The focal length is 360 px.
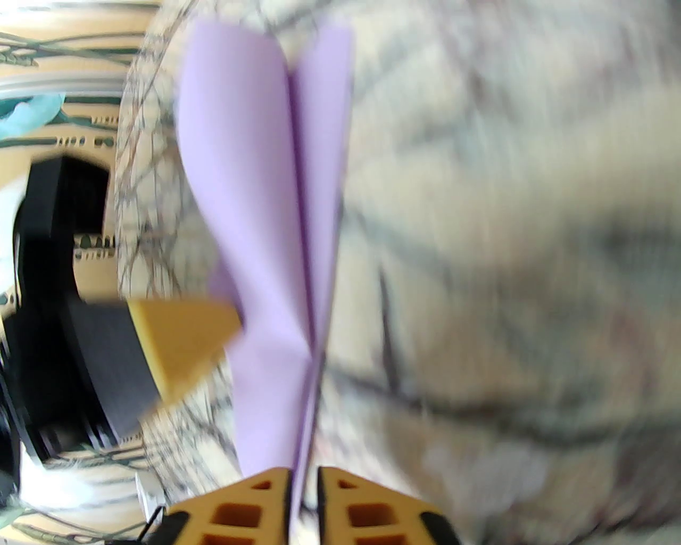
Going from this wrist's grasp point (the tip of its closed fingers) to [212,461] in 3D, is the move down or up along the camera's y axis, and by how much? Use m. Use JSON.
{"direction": "down", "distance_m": 0.089}

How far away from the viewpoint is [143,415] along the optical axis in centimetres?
11.1

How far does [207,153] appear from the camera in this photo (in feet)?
0.344

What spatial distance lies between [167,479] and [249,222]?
48.9cm

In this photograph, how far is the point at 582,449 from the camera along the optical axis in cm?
5.0

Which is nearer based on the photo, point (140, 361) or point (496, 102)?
point (496, 102)

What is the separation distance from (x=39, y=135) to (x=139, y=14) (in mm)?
299

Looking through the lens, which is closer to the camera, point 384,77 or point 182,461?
point 384,77

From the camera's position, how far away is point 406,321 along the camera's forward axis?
89mm

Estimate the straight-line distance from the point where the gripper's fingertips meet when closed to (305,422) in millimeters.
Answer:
33

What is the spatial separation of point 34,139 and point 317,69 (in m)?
0.640

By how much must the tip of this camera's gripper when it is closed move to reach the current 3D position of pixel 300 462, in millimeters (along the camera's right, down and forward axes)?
(-6, 26, 40)

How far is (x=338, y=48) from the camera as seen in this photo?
9.7cm

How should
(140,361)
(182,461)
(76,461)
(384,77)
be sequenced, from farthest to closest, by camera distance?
(76,461)
(182,461)
(140,361)
(384,77)

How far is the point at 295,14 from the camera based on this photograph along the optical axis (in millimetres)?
112

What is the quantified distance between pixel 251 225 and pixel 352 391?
61 mm

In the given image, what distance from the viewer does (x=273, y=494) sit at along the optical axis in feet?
0.227

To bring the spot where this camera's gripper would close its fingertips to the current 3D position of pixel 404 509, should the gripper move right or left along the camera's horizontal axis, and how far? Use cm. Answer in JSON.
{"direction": "right", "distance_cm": 1.8}

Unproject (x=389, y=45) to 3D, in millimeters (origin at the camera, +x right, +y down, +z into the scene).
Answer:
(23, -64, 82)

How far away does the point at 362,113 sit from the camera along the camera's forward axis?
94 millimetres

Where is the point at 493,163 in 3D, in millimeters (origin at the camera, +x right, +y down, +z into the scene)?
(39, -24, 65)

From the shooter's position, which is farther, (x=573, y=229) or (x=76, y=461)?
(x=76, y=461)

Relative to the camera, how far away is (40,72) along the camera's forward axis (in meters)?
0.409

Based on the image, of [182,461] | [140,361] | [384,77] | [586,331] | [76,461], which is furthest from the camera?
[76,461]

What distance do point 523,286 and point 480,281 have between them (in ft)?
0.035

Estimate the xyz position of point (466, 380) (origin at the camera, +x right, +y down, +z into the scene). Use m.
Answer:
(0.037, 0.024, 0.075)
